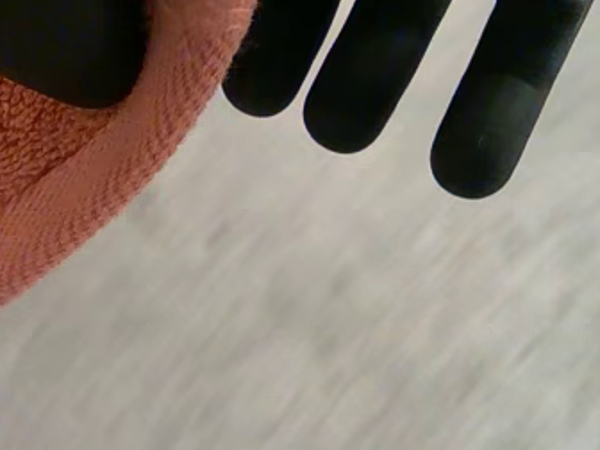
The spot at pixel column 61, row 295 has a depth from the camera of 47.1 cm.
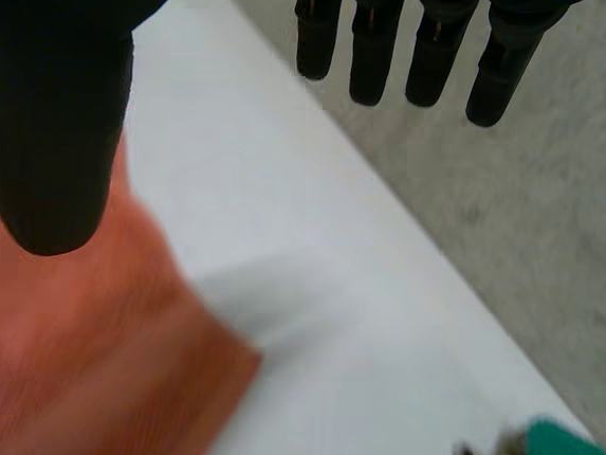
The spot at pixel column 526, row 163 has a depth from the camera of 55.6 cm.
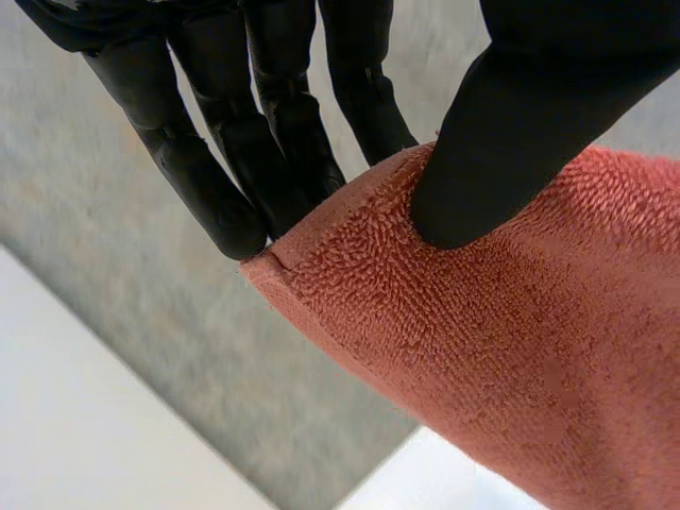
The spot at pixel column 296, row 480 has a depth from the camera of 63.7 cm.
